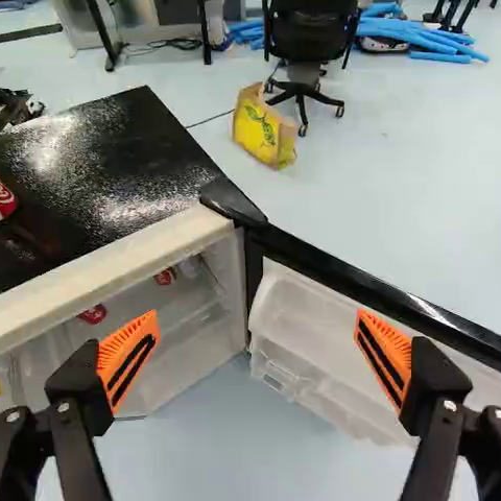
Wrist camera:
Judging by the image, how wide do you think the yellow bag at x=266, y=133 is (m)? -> about 0.330 metres
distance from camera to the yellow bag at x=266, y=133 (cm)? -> about 147.2 centimetres
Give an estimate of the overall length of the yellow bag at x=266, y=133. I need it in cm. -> about 49.8 centimetres
